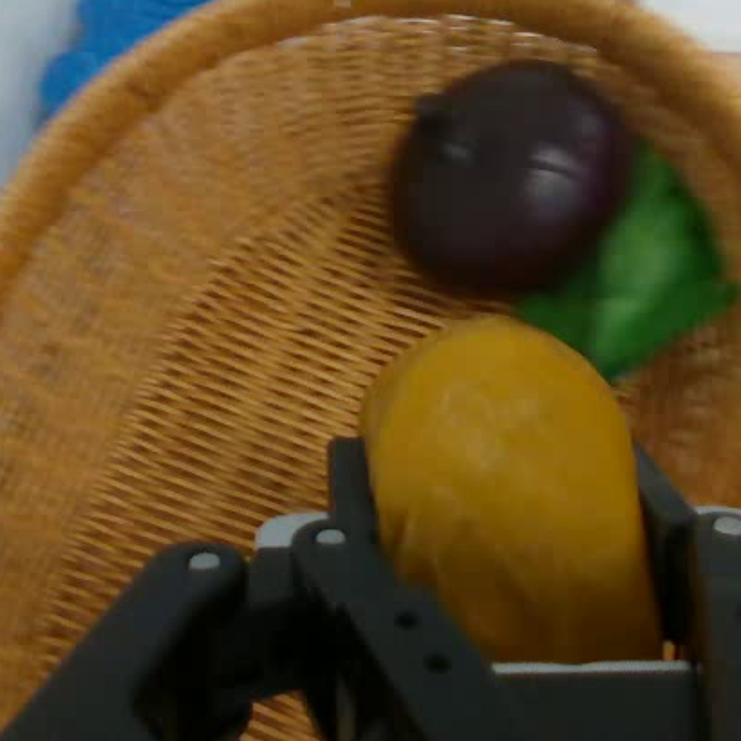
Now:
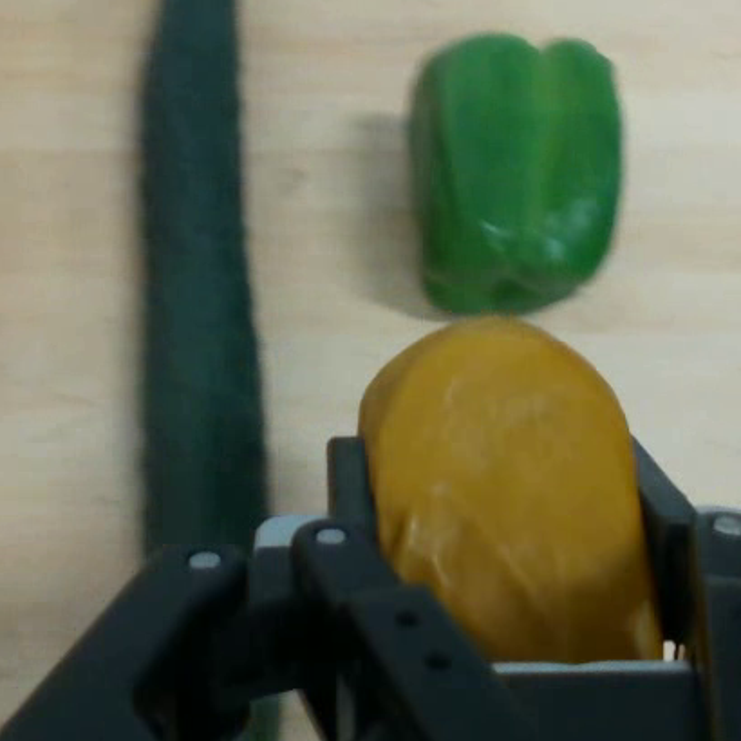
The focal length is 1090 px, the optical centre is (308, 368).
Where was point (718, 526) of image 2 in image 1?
on the gripper
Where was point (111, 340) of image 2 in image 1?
out of view
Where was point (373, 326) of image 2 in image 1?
out of view
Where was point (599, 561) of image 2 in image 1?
moved
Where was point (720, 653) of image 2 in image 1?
on the gripper
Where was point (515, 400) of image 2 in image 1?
moved
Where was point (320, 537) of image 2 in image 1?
on the gripper
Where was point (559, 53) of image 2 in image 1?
out of view
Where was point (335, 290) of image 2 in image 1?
out of view
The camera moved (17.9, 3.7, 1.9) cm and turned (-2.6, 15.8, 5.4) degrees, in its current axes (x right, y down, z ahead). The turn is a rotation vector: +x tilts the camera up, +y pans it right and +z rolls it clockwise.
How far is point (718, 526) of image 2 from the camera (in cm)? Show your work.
Same point in image 1: it moves with the camera, so can't triangulate
Depth by eye: about 14.6 cm
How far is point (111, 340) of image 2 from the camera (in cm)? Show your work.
Same point in image 1: out of view, so can't triangulate
Depth by eye: about 36.1 cm
